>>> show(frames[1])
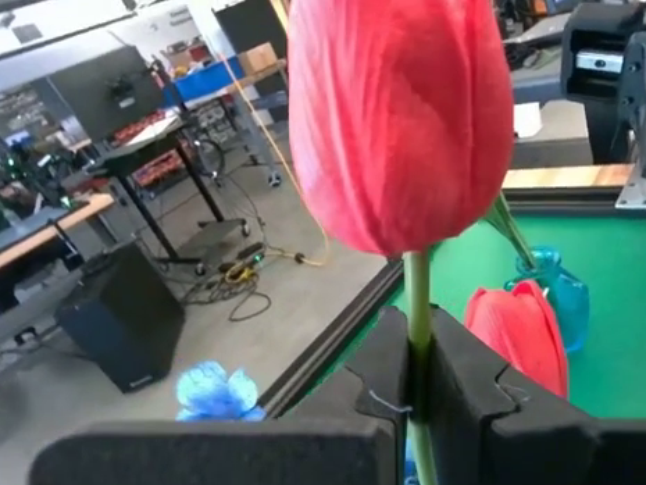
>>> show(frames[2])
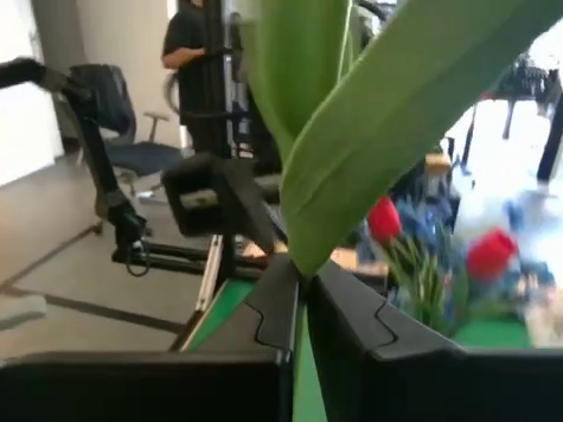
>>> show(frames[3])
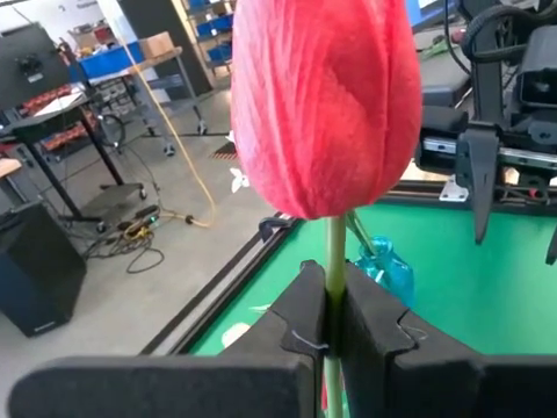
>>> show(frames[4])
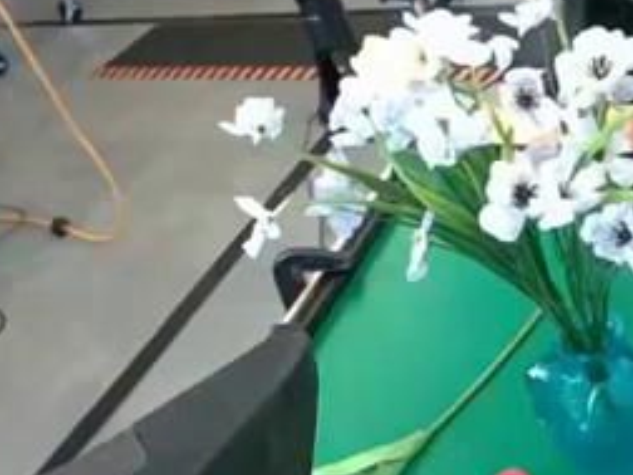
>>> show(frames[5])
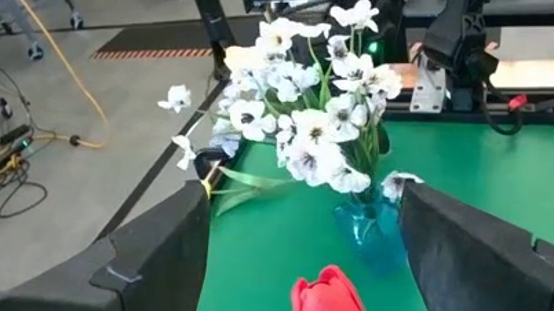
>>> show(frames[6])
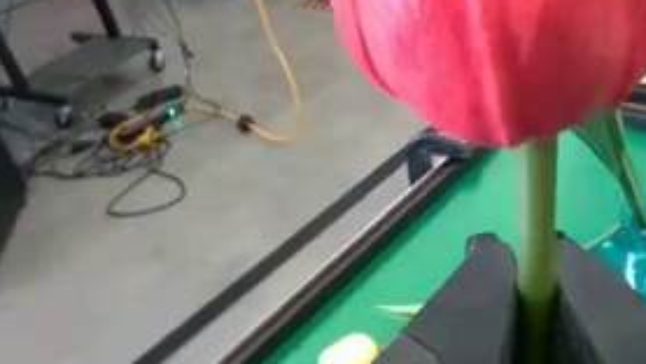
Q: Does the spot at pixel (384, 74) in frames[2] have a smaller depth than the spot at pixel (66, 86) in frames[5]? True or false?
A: True.
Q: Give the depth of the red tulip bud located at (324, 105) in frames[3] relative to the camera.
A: 7 centimetres.
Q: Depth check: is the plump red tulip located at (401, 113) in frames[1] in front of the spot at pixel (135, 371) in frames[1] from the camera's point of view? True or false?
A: True.
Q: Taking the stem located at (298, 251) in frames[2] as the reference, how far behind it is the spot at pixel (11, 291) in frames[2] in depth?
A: 204 centimetres.
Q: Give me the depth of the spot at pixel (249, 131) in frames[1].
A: 509 centimetres.
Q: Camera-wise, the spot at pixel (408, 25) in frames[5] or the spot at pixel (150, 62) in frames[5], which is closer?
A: The spot at pixel (408, 25) in frames[5].
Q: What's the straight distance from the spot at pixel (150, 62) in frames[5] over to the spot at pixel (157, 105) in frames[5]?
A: 65 centimetres.
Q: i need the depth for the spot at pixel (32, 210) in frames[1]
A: 307 centimetres.
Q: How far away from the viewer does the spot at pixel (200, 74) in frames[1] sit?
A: 398 centimetres.
